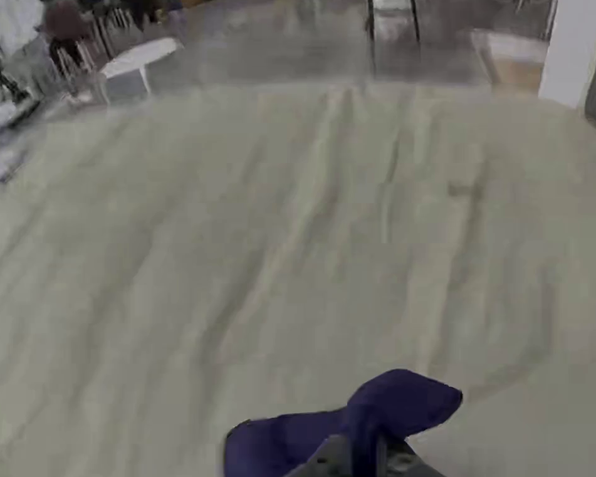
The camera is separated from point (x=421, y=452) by 194 mm.
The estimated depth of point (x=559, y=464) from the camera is 160 mm.
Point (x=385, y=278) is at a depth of 297 mm.
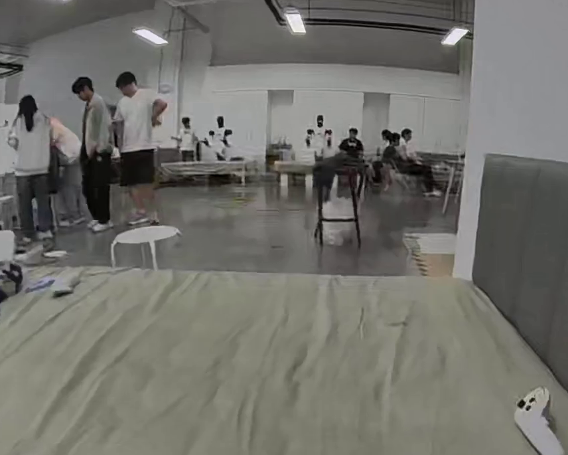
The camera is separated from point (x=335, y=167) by 3049 mm.
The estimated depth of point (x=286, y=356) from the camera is 659 mm.
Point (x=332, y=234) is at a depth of 3234 mm.
